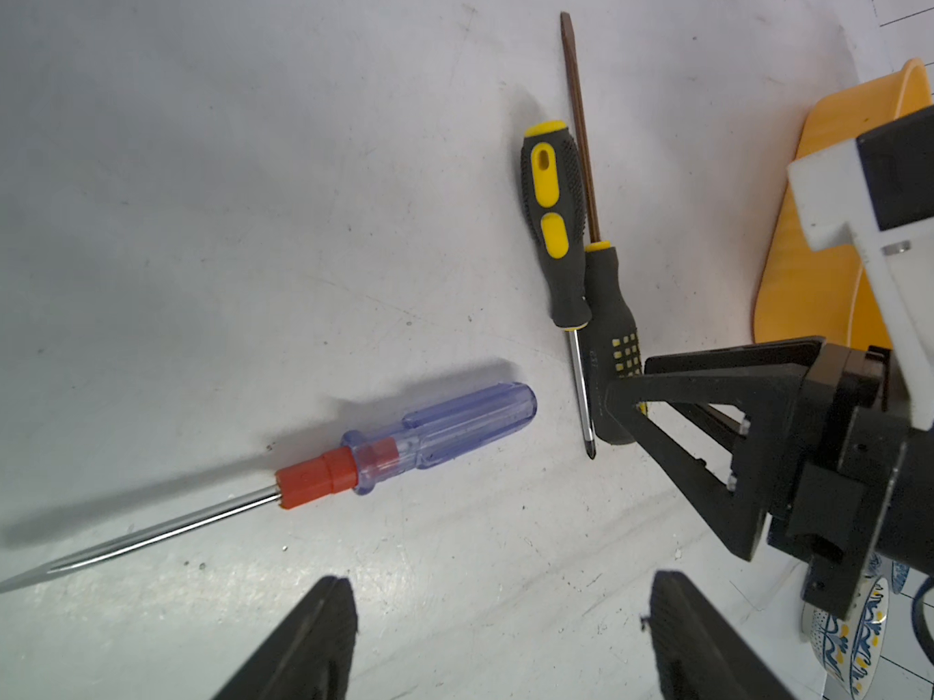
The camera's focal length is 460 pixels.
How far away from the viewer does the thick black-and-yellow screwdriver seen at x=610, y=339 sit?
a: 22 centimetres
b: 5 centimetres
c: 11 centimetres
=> a
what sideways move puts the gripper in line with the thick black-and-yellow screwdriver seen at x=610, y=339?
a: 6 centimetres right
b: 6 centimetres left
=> a
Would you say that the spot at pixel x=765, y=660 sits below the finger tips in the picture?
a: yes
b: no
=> a
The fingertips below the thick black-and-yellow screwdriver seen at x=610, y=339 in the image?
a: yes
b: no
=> a
